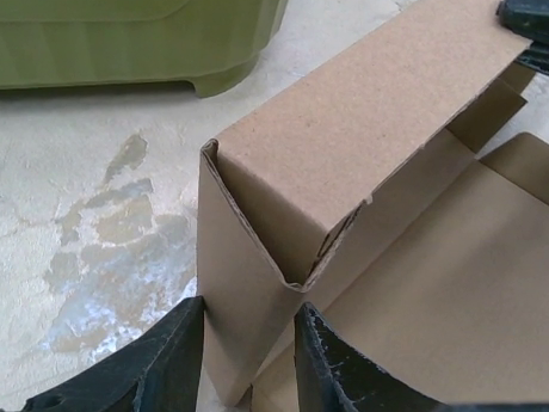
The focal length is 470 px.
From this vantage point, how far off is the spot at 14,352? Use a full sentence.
Relative to the camera, the spot at 14,352 sits at a depth of 0.18 metres.

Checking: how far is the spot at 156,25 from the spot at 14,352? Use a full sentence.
distance from the spot at 156,25 to the spot at 14,352 is roughly 0.15 metres

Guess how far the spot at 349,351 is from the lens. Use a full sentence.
The depth at the spot at 349,351 is 0.10 metres.

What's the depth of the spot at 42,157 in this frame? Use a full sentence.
Judging by eye, the spot at 42,157 is 0.23 metres from the camera.

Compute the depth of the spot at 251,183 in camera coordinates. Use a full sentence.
From the viewpoint of this photo, the spot at 251,183 is 0.09 metres away.

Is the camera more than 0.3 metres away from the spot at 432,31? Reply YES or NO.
NO

